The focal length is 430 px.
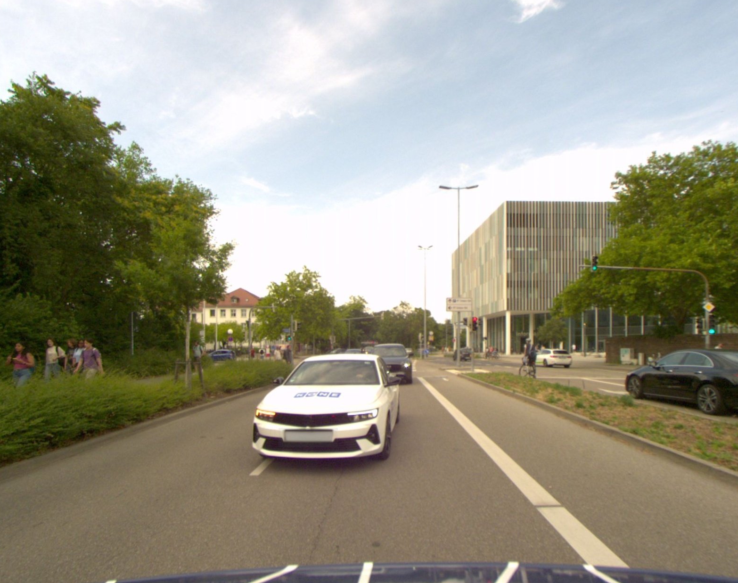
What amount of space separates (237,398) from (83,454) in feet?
22.0

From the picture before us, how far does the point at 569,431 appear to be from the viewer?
7.35m

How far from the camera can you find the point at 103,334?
61.1 feet

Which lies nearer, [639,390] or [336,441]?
[336,441]

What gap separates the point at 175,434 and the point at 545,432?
706 centimetres

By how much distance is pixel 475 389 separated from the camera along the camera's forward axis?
1496 cm

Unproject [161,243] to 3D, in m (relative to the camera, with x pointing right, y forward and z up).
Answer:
(-5.41, 11.46, 1.17)

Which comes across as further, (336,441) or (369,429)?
(369,429)

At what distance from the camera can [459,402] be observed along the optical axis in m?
11.7

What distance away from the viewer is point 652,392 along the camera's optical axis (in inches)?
423

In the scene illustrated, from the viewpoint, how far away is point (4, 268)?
13.8 m

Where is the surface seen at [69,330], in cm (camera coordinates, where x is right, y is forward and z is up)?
(-1113, 1590, -149)

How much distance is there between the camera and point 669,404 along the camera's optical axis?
10198 millimetres

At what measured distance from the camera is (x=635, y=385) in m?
11.5

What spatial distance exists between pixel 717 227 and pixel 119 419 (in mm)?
34561

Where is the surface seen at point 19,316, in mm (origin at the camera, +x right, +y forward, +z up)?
(-11060, 13596, -837)

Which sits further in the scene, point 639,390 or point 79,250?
point 79,250

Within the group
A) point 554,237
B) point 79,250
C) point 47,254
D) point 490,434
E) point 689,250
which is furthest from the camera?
point 554,237

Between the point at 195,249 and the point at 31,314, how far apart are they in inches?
246

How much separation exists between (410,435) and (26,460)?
5.79 meters

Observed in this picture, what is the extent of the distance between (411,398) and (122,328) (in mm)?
14503

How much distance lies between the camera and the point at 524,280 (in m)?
78.7

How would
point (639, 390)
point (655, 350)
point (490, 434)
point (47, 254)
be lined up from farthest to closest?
point (655, 350), point (47, 254), point (639, 390), point (490, 434)
